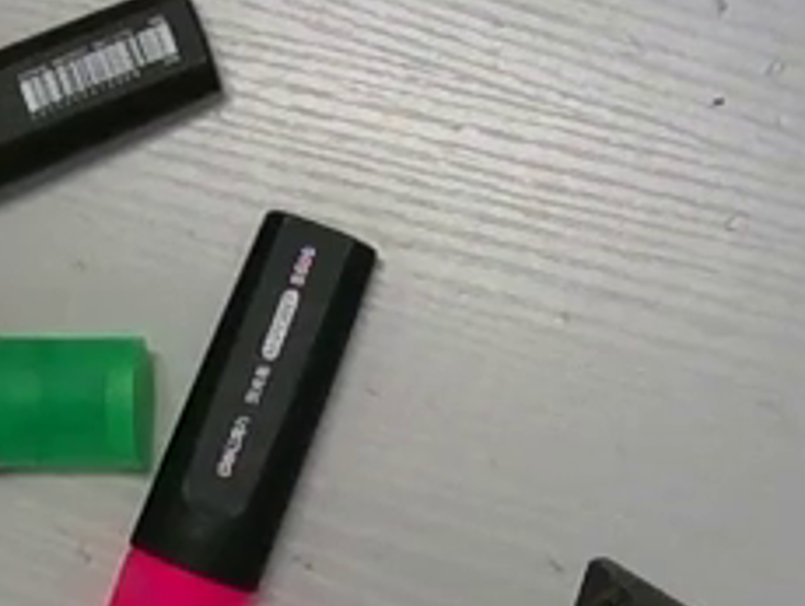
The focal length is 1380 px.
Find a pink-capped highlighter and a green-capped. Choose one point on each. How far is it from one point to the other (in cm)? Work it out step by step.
Pink-capped highlighter: pixel (201, 541), depth ~ 27.0 cm
Green-capped: pixel (61, 401), depth ~ 27.4 cm
Gap in the image plane ~ 3.9 cm
Depth gap = 27.4 - 27.0 = 0.4 cm
Distance = sqrt(gap in the image plane**2 + depth gap**2) = sqrt(3.9**2 + 0.4**2) = 3.9 cm
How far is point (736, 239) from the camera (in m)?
0.267
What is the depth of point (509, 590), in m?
0.276
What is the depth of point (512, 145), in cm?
27.4
